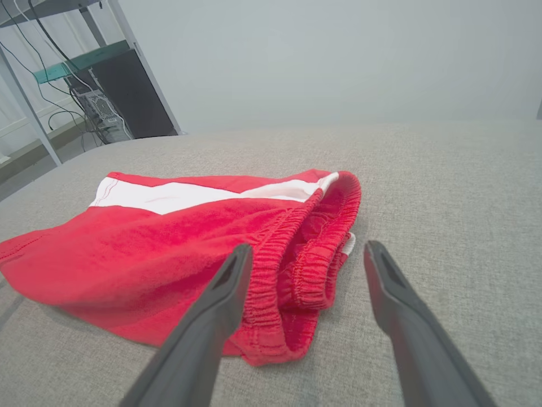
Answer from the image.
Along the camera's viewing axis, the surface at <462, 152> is 0.25 metres out.
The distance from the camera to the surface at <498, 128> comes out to 0.26 metres.
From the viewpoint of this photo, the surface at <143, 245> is 0.23 metres away.
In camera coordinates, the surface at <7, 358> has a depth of 0.23 metres.
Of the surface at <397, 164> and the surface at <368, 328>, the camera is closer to the surface at <368, 328>.
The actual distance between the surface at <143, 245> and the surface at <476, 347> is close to 0.23 metres.
